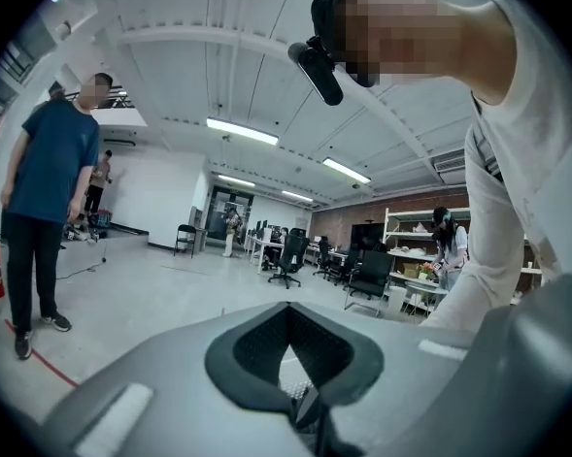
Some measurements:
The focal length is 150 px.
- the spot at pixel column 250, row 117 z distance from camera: 2.257 m
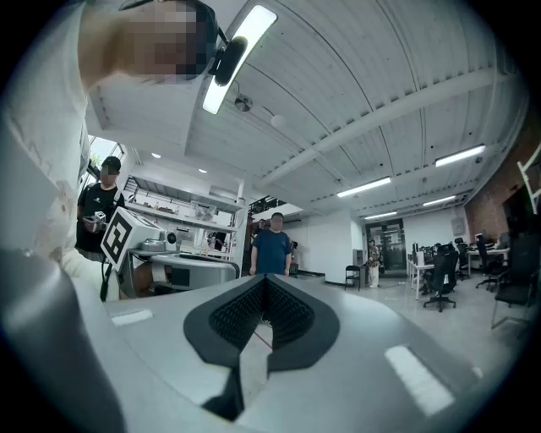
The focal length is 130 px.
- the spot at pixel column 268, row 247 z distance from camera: 1.833 m
